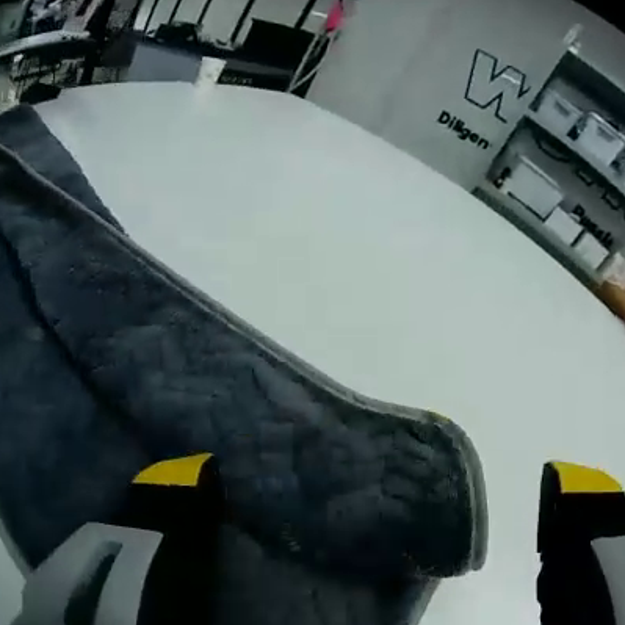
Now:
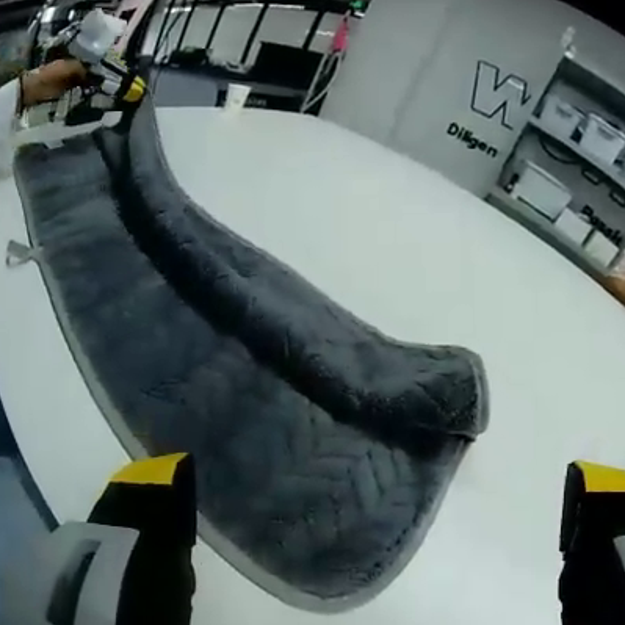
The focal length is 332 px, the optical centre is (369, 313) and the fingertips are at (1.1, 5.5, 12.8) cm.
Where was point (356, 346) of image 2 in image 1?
[295, 446]
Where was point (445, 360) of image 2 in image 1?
[427, 446]
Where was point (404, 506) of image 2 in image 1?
out of view
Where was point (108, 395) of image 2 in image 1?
out of view
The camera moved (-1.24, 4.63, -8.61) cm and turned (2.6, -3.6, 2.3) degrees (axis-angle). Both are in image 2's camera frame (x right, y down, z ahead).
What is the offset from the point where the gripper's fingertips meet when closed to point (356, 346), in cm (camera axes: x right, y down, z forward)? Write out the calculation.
Same point in image 1: (295, 446)
Lens distortion: small
Corrected for the turn = (295, 446) rotated by (-2.6, 3.6, -2.3) degrees = (321, 465)
Parallax in y = 465 − 346 = 119 px
Pixels from centre = 465 − 313 = 152 px
Depth = (focal length × move down − pixels from centre × move ahead) / parallax = (332 × 4.63 − 152 × (-8.61)) / 119 = (1537.16 − (-1308.72)) / 119 = 2845.88 / 119 = 23.9 cm
Right of the camera = (x − centre x) × depth / focal length = (356 − 369) × 23.9 / 332 = -0.9 cm
Down from the camera = (y − centre y) × depth / focal length = (346 − 313) × 23.9 / 332 = 2.4 cm
From the fingertips = (right, down, depth) − fingertips = (-0.9, 2.4, 23.9) − (1.1, 5.5, 12.8) = (-2.0, -3.1, 11.1) cm
Between the fingers? no
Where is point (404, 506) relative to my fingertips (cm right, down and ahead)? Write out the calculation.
Same point in image 1: out of view, so can't triangulate
Depth by eye ≈ 16.4 cm
Right of the camera ≈ 2.0 cm
Down from the camera ≈ 10.9 cm
From the fingertips = (right, down, depth) − fingertips = (2.0, 10.9, 16.4) − (1.1, 5.5, 12.8) = (0.9, 5.4, 3.6) cm
Between the fingers? no
